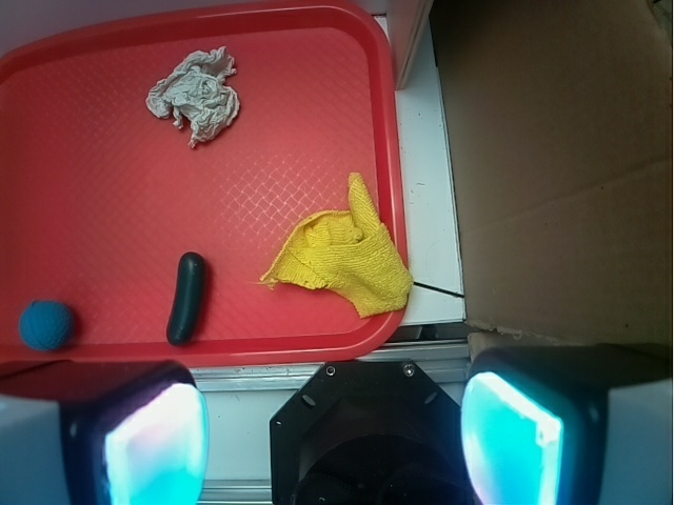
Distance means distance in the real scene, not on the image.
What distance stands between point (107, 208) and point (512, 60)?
31.9 centimetres

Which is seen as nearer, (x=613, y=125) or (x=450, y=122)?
(x=613, y=125)

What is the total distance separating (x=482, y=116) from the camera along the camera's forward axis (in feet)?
0.754

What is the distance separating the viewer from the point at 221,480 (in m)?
0.277

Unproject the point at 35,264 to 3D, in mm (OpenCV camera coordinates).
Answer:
(-253, 6, 291)

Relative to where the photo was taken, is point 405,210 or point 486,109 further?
point 405,210

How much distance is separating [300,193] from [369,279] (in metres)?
0.097

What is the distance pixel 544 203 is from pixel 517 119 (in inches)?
2.08

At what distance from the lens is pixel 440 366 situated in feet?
0.925

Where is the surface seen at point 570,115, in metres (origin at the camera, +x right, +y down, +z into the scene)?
(0.112, -0.064, 0.146)

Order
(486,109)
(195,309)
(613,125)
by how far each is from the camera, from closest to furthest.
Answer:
1. (613,125)
2. (486,109)
3. (195,309)

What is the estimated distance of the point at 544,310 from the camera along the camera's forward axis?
0.179m

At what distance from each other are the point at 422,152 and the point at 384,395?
20.2cm

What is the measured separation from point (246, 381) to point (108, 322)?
12.8 centimetres

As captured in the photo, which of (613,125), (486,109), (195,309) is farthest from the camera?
(195,309)

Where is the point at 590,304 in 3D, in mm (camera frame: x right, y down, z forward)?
(119, 21, 145)

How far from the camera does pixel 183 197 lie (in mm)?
293

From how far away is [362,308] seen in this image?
275 millimetres

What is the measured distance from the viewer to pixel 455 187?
289 millimetres

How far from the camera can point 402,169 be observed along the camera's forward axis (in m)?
0.296

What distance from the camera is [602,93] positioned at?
125mm

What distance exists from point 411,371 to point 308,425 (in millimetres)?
87

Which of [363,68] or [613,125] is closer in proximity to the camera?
[613,125]
